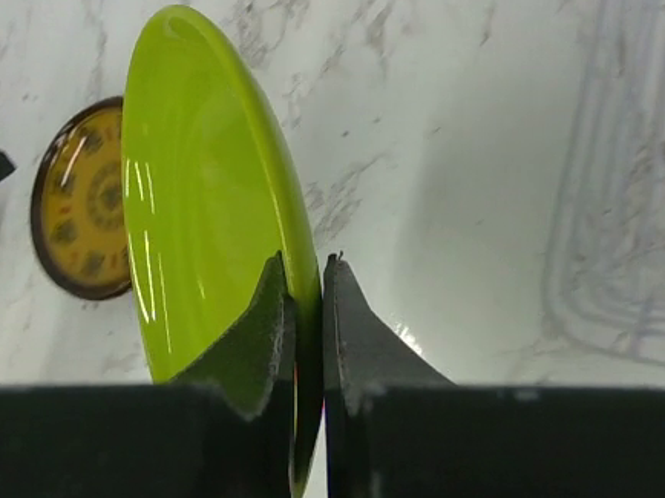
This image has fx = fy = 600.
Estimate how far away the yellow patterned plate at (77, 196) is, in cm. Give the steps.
Actual size ≈ 14.6 cm
Edge pixels: (74, 117), (82, 298)
Apparent size = √((82 - 74)² + (298 - 117)²) = 181 px
Distance from the camera = focal length · actual size / apparent size = 600 · 14.6 / 181 = 48.4 cm
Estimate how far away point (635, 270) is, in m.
0.301
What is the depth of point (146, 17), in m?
0.503
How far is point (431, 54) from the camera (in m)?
0.375
